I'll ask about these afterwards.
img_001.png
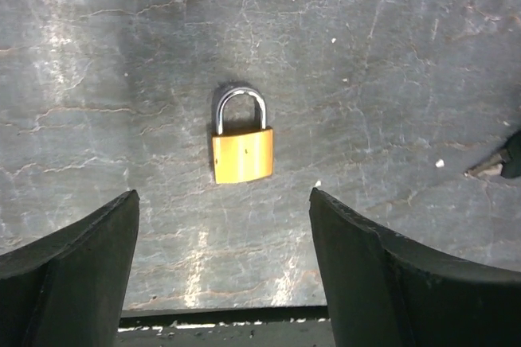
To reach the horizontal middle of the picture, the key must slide left.
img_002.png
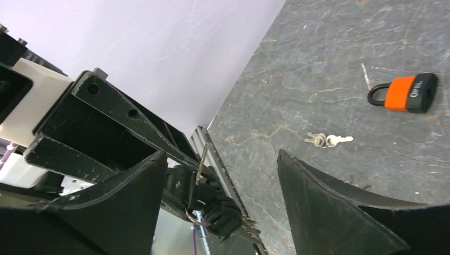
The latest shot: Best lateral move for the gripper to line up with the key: right.
